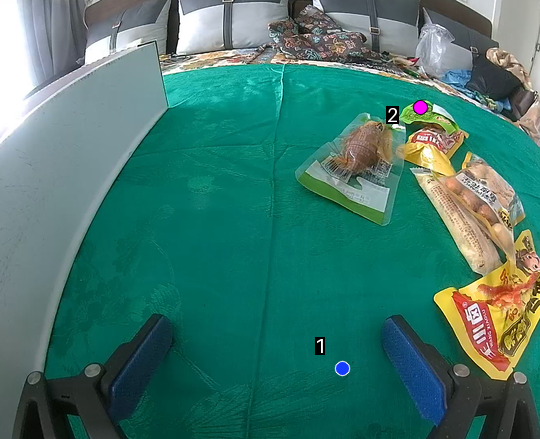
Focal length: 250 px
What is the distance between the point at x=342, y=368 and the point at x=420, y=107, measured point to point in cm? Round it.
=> ~29cm
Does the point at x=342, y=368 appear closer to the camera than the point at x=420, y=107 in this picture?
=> Yep
